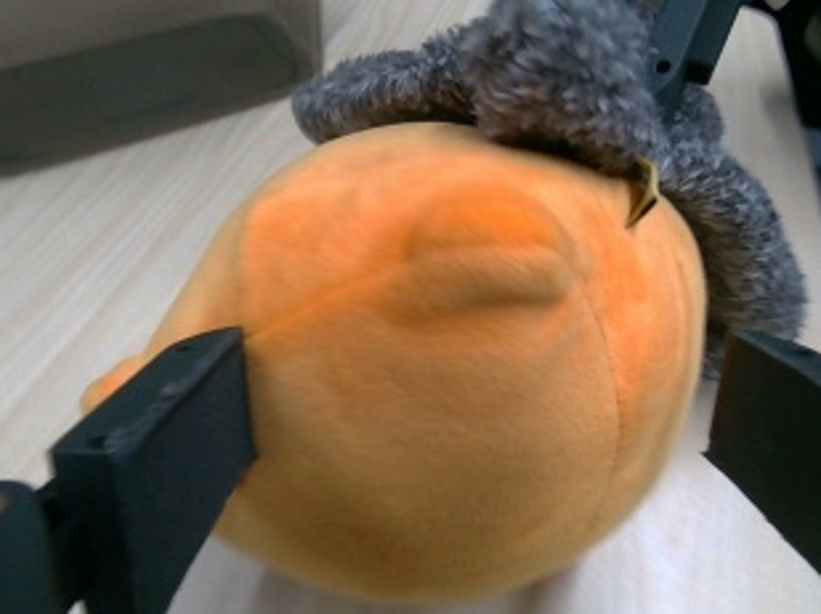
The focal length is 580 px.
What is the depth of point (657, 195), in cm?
11.6
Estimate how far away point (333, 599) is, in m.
0.158
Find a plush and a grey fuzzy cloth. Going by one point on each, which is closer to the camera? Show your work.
Plush: at (482, 299), depth ≈ 8.0 cm
Grey fuzzy cloth: at (535, 73), depth ≈ 10.1 cm
Depths: 8.0 < 10.1
Closer: plush
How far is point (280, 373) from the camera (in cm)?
8.9
